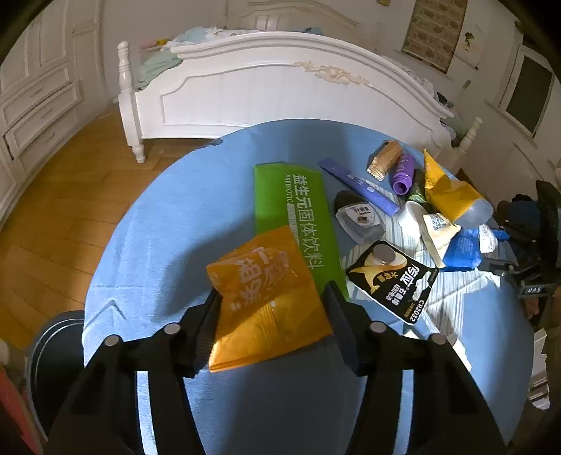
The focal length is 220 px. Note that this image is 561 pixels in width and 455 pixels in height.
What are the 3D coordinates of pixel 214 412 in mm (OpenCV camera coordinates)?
(-30, 90, 77)

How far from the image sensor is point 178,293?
0.374 ft

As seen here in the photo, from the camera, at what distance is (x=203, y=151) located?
0.198 metres

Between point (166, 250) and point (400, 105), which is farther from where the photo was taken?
point (400, 105)

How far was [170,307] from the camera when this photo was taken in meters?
0.108

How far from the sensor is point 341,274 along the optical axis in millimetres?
139

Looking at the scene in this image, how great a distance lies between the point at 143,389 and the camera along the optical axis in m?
0.074

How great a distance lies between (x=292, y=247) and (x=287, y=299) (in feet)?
0.099

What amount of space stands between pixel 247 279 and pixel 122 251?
0.303ft

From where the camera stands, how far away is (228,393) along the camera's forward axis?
85mm

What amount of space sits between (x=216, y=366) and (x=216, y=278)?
1.83 inches

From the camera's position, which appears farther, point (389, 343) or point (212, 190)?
point (212, 190)

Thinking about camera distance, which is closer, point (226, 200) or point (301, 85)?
point (226, 200)

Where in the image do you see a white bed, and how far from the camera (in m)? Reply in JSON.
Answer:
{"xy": [267, 88], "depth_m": 0.776}

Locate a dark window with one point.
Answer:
[529, 95]

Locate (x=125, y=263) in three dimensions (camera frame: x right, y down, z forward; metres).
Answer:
(-0.099, 0.020, 0.117)

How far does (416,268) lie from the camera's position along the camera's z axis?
0.146 meters

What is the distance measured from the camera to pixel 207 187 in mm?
170

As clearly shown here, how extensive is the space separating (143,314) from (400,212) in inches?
8.96
